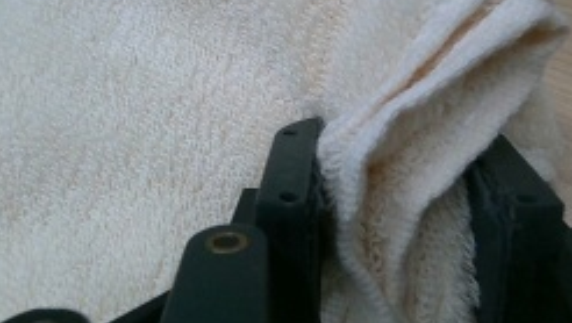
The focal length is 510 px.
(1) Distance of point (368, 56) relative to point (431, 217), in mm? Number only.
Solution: 30
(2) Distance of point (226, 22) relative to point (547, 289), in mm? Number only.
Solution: 78
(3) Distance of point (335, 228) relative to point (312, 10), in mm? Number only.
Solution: 42
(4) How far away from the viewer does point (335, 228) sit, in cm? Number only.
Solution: 8.6
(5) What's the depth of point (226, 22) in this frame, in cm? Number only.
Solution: 10.7
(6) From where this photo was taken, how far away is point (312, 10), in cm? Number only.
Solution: 9.6
